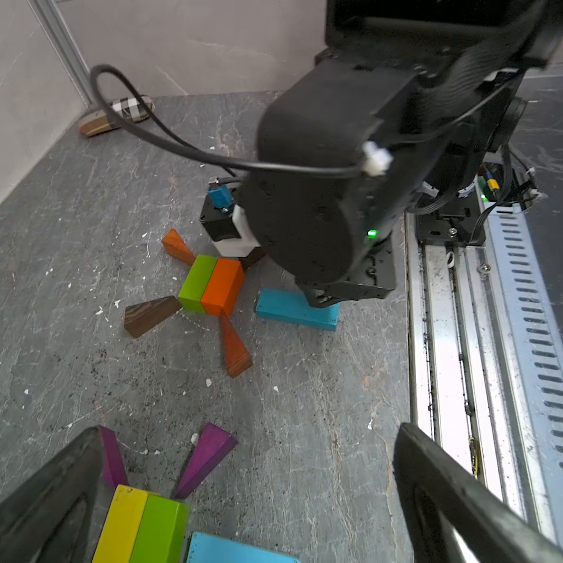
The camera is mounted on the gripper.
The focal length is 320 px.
Q: Would a 180 mm advance of the TCP along its approach vector fall short of the green brick located at <203, 266>? Write 1 for yes and 0 for no.
A: 1
Q: Determine the left-right offset of the green brick located at <203, 266> from the fingertips. Measure in millimetres. Use a full sentence.
A: Centering the tool tip on the green brick located at <203, 266> calls for a sideways translation of 55 mm to the left.
